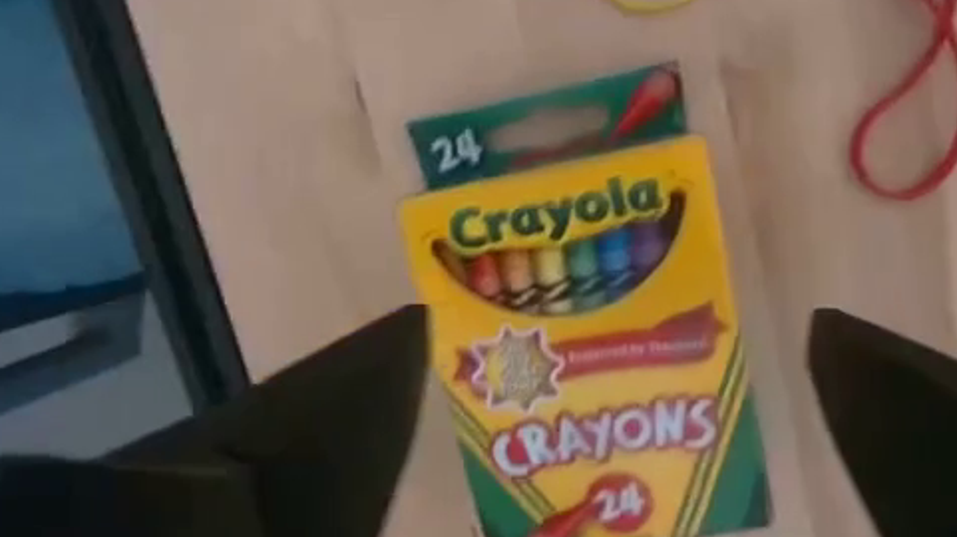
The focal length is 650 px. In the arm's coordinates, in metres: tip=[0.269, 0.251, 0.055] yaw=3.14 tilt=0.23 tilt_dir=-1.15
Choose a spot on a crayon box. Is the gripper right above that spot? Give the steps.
Crayon box: pixel (568, 249)
Going straight down, the gripper lands at: (634, 281)
Gap right in the picture ≈ -0.015 m
Gap up in the picture ≈ 0.007 m
Picture right, in the arm's axes = (cos(yaw), sin(yaw)) = (cos(3.14), sin(3.14)) = (-1.000, 0.002)
Picture up, in the arm's axes = (-sin(yaw), cos(yaw)) = (-0.002, -1.000)
Move = gap right × picture right + gap up × picture up = -0.015 × (-1.000, 0.002) + 0.007 × (-0.002, -1.000) = (0.015, -0.007) m
Target = tip + move = (0.269, 0.251) + (0.015, -0.007) = (0.284, 0.244) m
Length of the move = √(0.015² + (-0.007)²) = 0.017 m
Lined up (within 0.02 m)? 0.017 < 0.02, so yes
